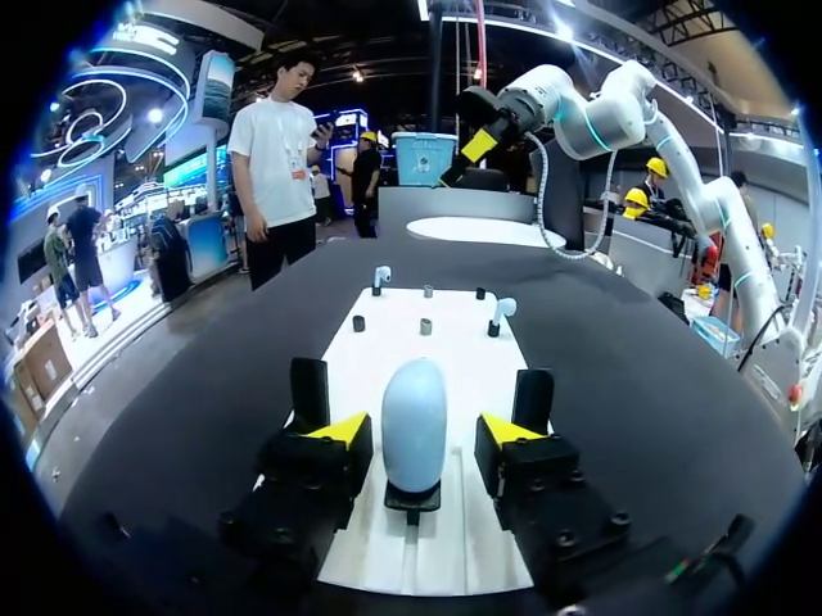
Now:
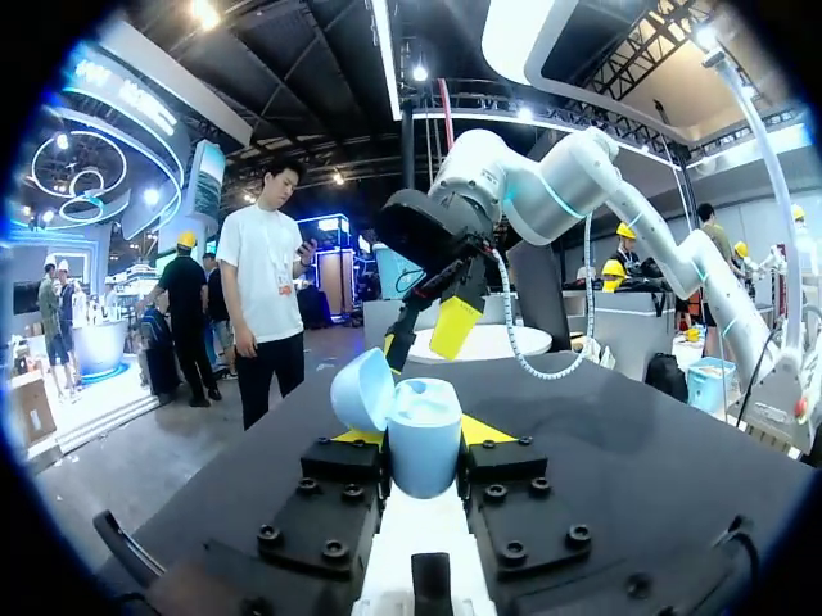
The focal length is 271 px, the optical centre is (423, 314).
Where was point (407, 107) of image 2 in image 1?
[436, 9]
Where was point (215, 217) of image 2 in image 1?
[225, 120]
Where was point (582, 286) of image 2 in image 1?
[602, 208]
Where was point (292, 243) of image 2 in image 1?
[306, 130]
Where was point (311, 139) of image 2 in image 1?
[328, 39]
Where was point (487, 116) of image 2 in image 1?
[524, 27]
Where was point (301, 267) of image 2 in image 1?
[316, 152]
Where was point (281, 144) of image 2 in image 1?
[296, 46]
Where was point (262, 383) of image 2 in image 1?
[273, 266]
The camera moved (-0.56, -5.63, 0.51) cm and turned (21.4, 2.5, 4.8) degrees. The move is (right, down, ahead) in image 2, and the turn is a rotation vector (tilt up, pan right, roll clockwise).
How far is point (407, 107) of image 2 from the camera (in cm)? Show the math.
Match in image 1: (436, 9)
Lens distortion: too large to triangulate
Depth ~ 247.3 cm
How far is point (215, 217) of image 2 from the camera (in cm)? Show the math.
Match in image 1: (225, 120)
Lens distortion: too large to triangulate
Depth ~ 239.2 cm
